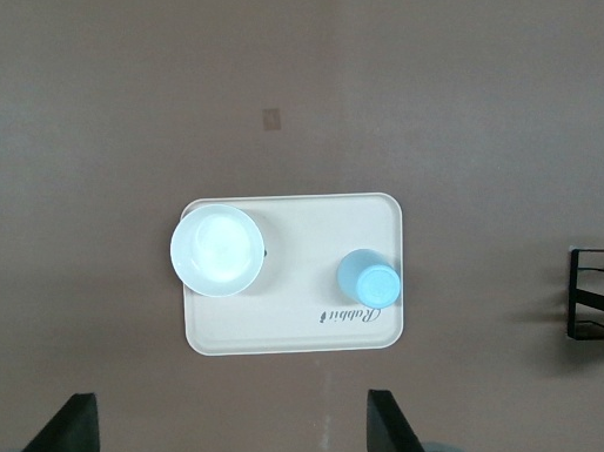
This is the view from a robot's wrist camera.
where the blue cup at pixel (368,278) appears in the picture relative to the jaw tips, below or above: above
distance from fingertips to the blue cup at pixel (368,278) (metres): 0.411
